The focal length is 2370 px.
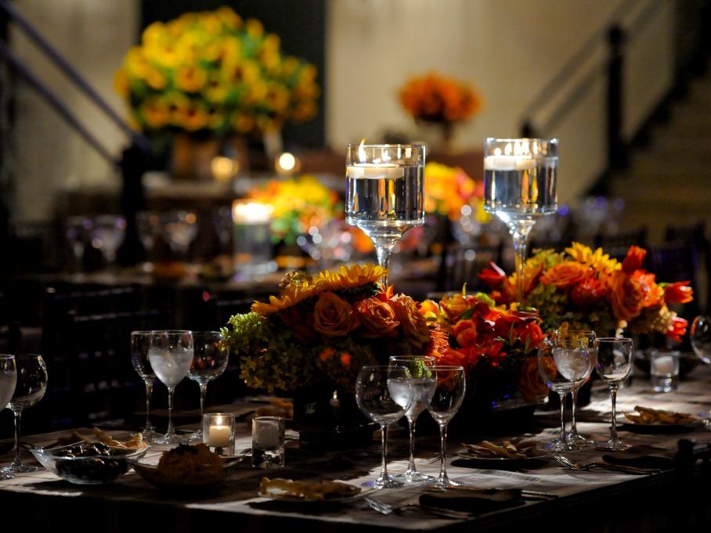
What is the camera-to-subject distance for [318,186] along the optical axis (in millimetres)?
11412

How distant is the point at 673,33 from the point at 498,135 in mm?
1945

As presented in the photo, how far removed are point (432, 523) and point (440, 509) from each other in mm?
135

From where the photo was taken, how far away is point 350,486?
3.80 m

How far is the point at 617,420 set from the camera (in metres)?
5.14

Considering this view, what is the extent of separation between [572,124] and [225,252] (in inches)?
428

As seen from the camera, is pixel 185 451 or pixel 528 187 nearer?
pixel 185 451

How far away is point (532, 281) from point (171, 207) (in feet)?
30.4

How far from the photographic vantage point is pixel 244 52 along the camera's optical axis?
43.4 ft

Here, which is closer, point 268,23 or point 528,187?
point 528,187

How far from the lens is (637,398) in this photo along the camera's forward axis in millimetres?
5680

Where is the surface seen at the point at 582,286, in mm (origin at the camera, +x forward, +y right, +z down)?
(5333, 509, 44)

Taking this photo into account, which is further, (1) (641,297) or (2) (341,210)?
(2) (341,210)

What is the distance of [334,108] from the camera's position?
956 inches

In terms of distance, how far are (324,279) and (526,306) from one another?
856 mm

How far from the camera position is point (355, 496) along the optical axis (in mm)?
3821

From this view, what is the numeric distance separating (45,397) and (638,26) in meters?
17.3

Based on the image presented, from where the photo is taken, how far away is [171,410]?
4777 millimetres

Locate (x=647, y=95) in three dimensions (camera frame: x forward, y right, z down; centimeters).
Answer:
(2242, 275, -161)

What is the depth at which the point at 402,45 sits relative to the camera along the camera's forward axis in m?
24.2

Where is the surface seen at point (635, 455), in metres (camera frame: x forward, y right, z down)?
(4.44, 0.52, 0.35)

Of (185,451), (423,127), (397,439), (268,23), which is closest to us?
(185,451)

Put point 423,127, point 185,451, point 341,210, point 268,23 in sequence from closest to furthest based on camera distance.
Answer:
1. point 185,451
2. point 341,210
3. point 423,127
4. point 268,23
